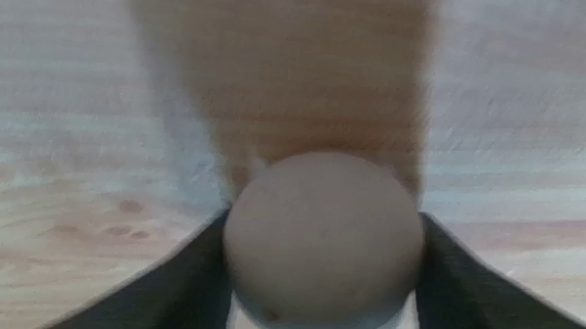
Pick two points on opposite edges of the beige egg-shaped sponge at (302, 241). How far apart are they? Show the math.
Actual span: about 3.8 cm
Edges: (231, 208), (409, 292)
Span in pixels = sqrt((409 - 231)^2 + (292 - 208)^2) = 197 px
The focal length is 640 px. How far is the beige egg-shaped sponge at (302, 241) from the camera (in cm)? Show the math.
Distance = focal length * actual span / span in pixels = 640 * 3.8 / 197 = 12.3 cm
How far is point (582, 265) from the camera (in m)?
0.174
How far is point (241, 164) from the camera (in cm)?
13.7
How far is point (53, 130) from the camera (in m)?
0.127
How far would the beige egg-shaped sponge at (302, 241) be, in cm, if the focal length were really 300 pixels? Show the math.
Distance = focal length * actual span / span in pixels = 300 * 3.8 / 197 = 5.8 cm
